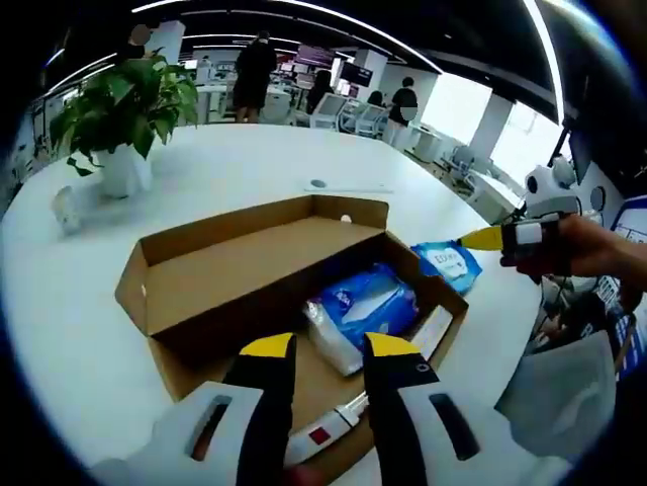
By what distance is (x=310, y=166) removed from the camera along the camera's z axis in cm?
59.2

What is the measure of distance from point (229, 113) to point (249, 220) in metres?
2.91

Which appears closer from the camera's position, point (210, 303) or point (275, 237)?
point (210, 303)

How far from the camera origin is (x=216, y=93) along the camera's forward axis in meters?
2.16

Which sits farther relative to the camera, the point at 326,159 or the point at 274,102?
the point at 274,102

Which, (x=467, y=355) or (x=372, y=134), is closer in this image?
(x=467, y=355)

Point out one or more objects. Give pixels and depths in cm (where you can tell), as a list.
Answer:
- shoe box (293, 294): 21.3 cm
- potted plant (126, 116)
- big white worktop (202, 172): 43.3 cm

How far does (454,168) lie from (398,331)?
4.73 m

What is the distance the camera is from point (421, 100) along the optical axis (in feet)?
14.96

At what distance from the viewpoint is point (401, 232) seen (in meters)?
0.46

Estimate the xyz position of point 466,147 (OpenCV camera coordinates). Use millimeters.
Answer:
(2979, -2072, 3680)

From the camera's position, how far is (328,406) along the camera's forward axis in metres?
0.17

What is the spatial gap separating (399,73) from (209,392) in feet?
23.97

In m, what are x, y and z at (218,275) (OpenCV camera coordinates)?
(-0.111, 0.034, 0.189)

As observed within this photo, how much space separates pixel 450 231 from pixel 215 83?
5375mm

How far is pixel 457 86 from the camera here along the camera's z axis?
143.80 inches

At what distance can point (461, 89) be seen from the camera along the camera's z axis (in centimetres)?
360.0

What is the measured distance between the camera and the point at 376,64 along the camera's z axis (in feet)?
15.73
